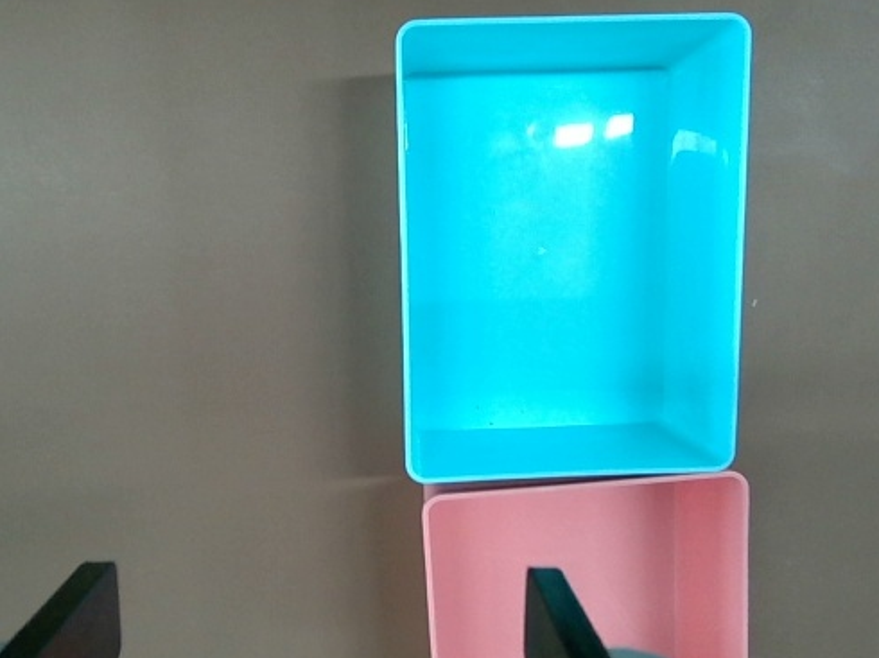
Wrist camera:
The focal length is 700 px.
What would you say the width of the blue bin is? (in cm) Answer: 25.4cm.
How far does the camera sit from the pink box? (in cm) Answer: 61.3cm.
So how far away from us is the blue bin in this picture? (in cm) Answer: 57.4cm.
